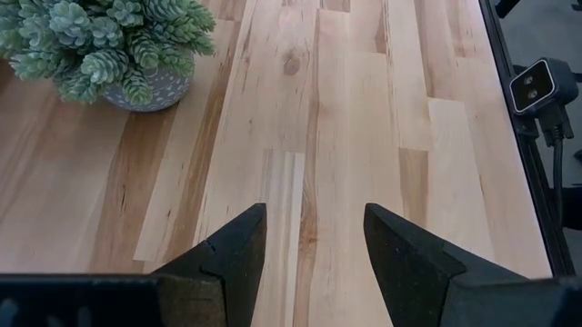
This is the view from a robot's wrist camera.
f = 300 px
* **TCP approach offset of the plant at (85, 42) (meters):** 0.106
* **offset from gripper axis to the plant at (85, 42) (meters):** left: 0.143 and up: 0.066
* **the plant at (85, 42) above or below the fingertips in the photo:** above
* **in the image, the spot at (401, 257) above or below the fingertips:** below
